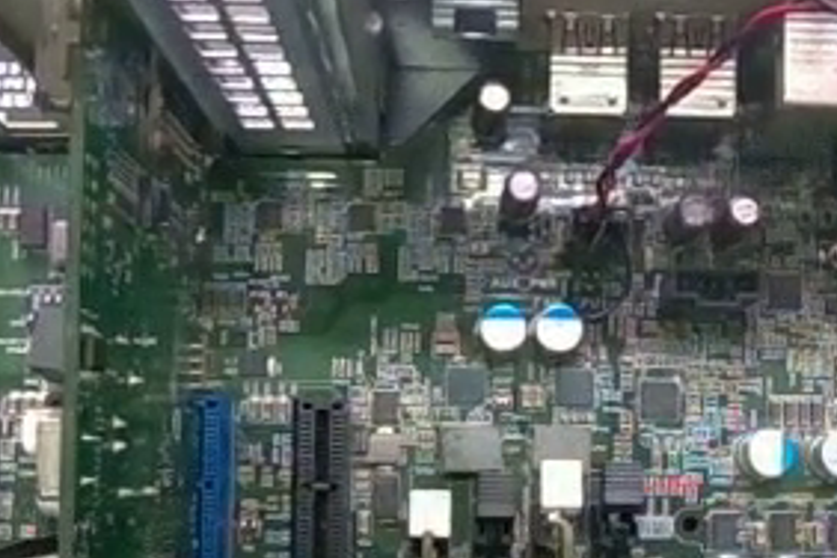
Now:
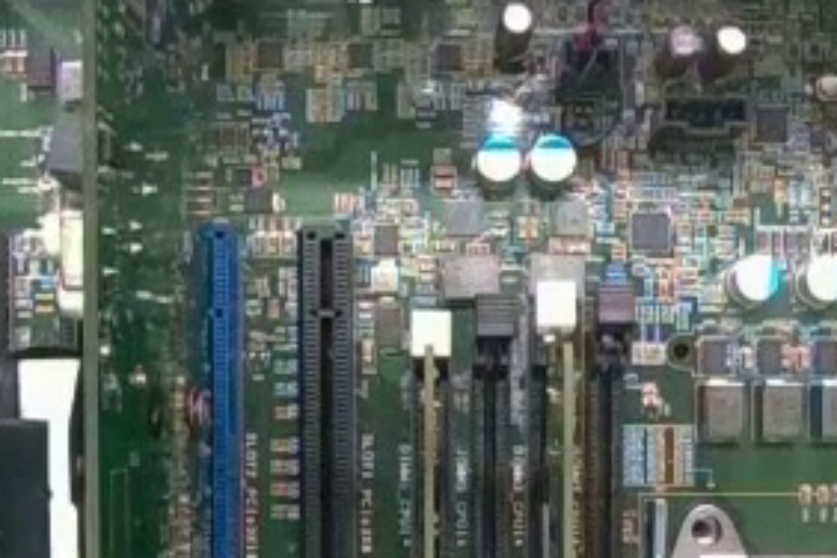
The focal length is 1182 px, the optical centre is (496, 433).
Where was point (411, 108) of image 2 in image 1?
[413, 271]
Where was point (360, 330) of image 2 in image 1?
[356, 500]
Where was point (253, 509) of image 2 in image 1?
out of view
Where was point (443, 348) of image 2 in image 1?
[442, 528]
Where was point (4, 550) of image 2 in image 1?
out of view
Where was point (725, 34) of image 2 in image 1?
[738, 205]
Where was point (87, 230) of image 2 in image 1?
[66, 431]
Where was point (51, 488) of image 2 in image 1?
out of view
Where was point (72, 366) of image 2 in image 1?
out of view
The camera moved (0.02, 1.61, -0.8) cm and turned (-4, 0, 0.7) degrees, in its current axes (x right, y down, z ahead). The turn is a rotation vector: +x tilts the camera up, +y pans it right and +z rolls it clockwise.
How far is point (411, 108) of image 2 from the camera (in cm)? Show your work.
Match in image 1: (413, 271)
Lens distortion: small
With the camera's turn undone = (413, 271) rotated by (4, 0, -0.7) degrees = (409, 187)
Parallax in y = 187 - 108 = 79 px
Pixels from centre = 187 - 433 = -246 px
Depth = (focal length · move down - pixels from centre · move ahead) / parallax = (1182 · 1.61 - (-246) · (-0.8)) / 79 = (1903.02 - 196.8) / 79 = 1706.22 / 79 = 21.6 cm
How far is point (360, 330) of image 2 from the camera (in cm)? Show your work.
Match in image 1: (356, 500)
Lens distortion: small
With the camera's turn undone = (356, 500) rotated by (4, 0, -0.7) degrees = (357, 419)
Parallax in y = 419 - 330 = 89 px
Pixels from centre = 419 - 433 = -14 px
Depth = (focal length · move down - pixels from centre · move ahead) / parallax = (1182 · 1.61 - (-14) · (-0.8)) / 89 = (1903.02 - 11.2) / 89 = 1891.82 / 89 = 21.3 cm
